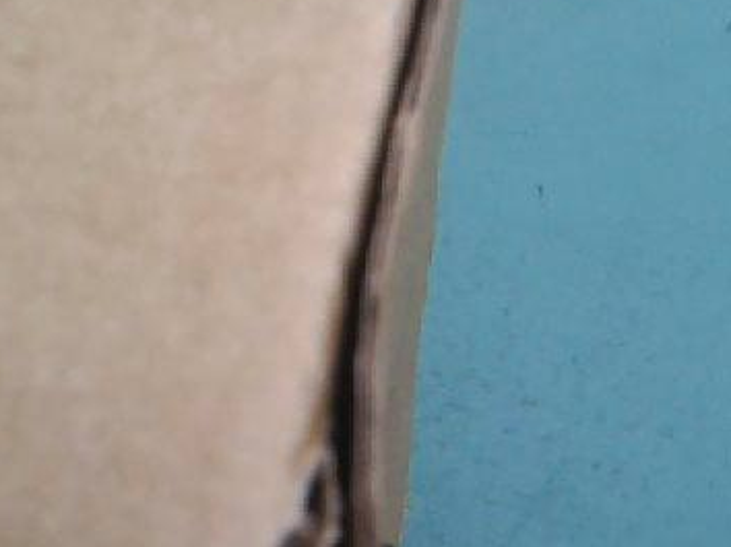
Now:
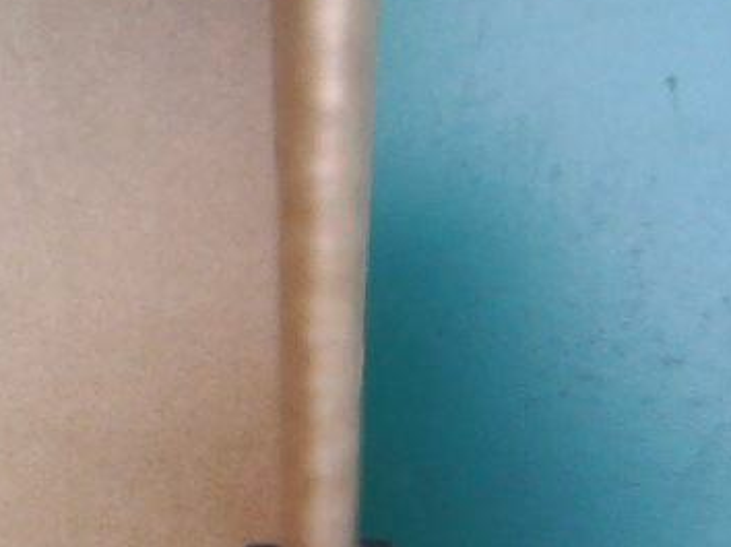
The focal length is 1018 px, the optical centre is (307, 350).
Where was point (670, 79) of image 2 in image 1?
[541, 187]
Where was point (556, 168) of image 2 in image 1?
[449, 239]
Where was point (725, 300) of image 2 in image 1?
[574, 359]
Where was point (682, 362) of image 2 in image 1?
[538, 405]
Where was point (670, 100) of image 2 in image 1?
[540, 202]
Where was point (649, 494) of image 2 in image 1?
[505, 513]
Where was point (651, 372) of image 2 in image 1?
[513, 410]
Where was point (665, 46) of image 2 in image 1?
[539, 163]
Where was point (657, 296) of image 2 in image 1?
[522, 349]
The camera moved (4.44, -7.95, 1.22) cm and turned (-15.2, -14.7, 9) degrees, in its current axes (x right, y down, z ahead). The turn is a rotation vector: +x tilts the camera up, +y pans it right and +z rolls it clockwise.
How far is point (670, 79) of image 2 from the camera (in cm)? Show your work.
Match in image 1: (541, 187)
Lens distortion: small
Without the rotation = (541, 187) rotated by (15.2, 14.7, -9) degrees = (819, -210)
Disparity in y = -210 - 79 = -289 px
Pixels from centre = -210 - 350 = -560 px
Depth = (focal length * move down - pixels from centre * move ahead) / disparity = (1018 * (-7.95) - (-560) * 1.22) / (-289) = (-8093.1 - (-683.2)) / (-289) = -7409.9 / (-289) = 25.6 cm
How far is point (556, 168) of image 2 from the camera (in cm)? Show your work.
Match in image 1: (449, 239)
Lens distortion: small
Without the rotation = (449, 239) rotated by (15.2, 14.7, -9) degrees = (708, -117)
Disparity in y = -117 - 168 = -285 px
Pixels from centre = -117 - 350 = -467 px
Depth = (focal length * move down - pixels from centre * move ahead) / disparity = (1018 * (-7.95) - (-467) * 1.22) / (-285) = (-8093.1 - (-569.74)) / (-285) = -7523.36 / (-285) = 26.4 cm
